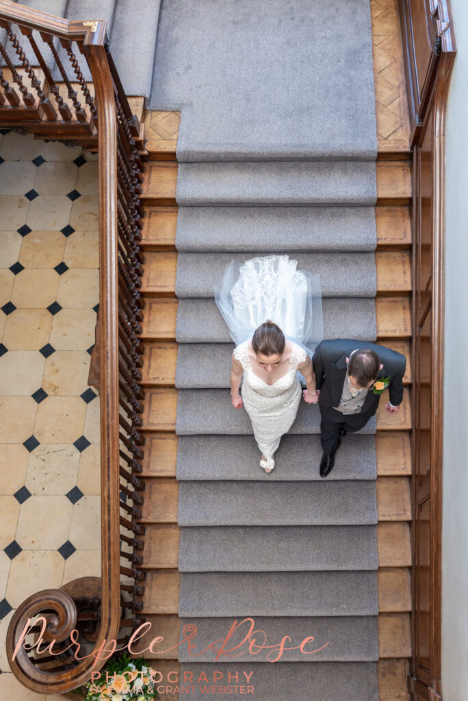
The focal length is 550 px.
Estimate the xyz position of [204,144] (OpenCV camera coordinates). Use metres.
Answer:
(-0.24, -1.71, 4.61)

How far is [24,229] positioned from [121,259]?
223 cm

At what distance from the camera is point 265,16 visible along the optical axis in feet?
16.7

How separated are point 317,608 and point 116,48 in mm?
4922

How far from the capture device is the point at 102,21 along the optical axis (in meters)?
3.73

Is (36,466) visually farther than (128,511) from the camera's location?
Yes

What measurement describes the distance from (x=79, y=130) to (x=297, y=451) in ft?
10.1

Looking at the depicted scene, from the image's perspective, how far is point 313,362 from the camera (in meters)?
3.63

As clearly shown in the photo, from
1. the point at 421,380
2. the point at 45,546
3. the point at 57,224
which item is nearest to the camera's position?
the point at 421,380

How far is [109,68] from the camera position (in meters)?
3.85

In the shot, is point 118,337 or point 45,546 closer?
point 118,337

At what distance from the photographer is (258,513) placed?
434 cm

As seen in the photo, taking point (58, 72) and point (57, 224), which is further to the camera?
point (57, 224)

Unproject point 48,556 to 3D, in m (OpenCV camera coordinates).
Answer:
(-1.64, 1.82, 4.91)

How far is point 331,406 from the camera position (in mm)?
3742

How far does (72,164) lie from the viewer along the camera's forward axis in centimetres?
606

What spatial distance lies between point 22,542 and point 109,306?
2.60 m

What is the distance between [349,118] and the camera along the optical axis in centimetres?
465

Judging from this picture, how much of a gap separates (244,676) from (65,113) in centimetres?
454

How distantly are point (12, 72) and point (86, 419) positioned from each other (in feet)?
9.76

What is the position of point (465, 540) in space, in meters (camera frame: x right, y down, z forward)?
(1.39, 1.14, 3.32)

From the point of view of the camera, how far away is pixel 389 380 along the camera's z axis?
3.36m

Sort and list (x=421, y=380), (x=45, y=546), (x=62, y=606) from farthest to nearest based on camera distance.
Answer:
(x=45, y=546) → (x=421, y=380) → (x=62, y=606)
